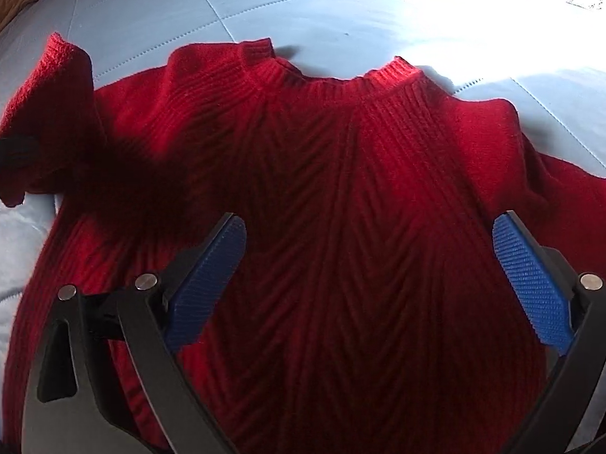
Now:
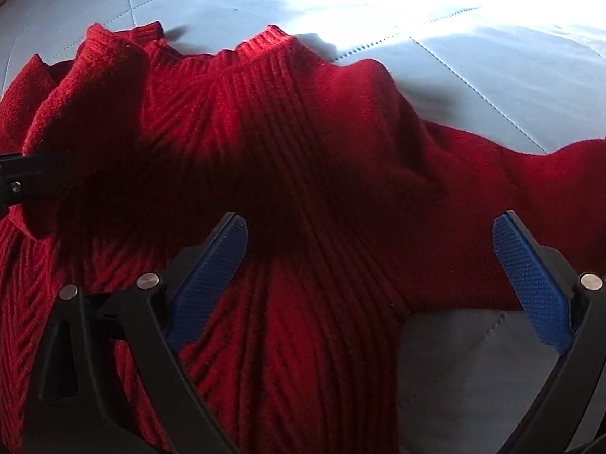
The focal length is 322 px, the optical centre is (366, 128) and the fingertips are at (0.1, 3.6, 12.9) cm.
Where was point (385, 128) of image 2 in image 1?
[520, 160]
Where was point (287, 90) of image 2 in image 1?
[427, 121]
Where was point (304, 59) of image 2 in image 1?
[433, 92]
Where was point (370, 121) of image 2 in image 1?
[508, 154]
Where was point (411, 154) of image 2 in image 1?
[533, 181]
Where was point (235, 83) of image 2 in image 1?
[378, 112]
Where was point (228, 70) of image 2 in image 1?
[368, 98]
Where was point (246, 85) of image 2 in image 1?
[389, 114]
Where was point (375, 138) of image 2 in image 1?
[514, 168]
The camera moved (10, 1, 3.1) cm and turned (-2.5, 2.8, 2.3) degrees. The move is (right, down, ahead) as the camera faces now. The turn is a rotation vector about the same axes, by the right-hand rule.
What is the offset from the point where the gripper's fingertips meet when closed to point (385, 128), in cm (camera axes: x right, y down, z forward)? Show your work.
Match in image 1: (520, 160)
Lens distortion: too large to triangulate
Estimated depth ≈ 20.9 cm
Right of the camera = (x − centre x) × depth / focal length = (385 − 366) × 20.9 / 322 = 1.2 cm
Down from the camera = (y − centre y) × depth / focal length = (128 − 128) × 20.9 / 322 = 0.0 cm
Offset = (right, down, depth) − fingertips = (1.2, 0.0, 20.9) − (0.1, 3.6, 12.9) = (1.1, -3.6, 8.0) cm
If I closed now, would that point be between the fingertips? no
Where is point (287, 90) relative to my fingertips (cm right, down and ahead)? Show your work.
Match in image 1: (427, 121)
Lens distortion: small
With the camera's turn undone = (427, 121) rotated by (2.5, -2.8, -2.3) degrees = (410, 105)
Shift in x = 410 − 287 = 123 px
Pixels from centre = 410 − 366 = 44 px
Depth = (focal length × move right − pixels from centre × move ahead) / shift = (322 × 10 − 44 × 3.1) / 123 = (3220 − 136.4) / 123 = 3083.6 / 123 = 25.1 cm
Right of the camera ≈ -6.3 cm
Down from the camera ≈ -3.0 cm
Offset = (right, down, depth) − fingertips = (-6.3, -3.0, 25.1) − (0.1, 3.6, 12.9) = (-6.4, -6.6, 12.2) cm
If I closed now, would that point be between the fingertips? no
